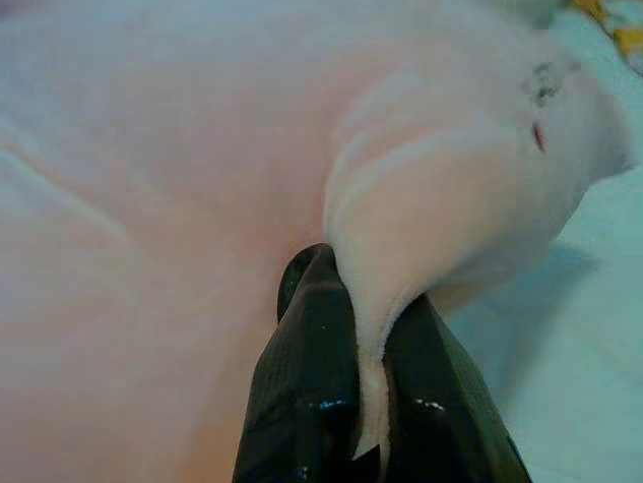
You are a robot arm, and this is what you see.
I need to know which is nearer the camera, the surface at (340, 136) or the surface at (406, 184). The surface at (406, 184)
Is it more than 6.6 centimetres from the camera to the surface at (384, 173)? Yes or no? Yes
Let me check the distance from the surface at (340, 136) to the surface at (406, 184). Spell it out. Three centimetres
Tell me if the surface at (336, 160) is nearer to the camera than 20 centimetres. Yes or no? Yes
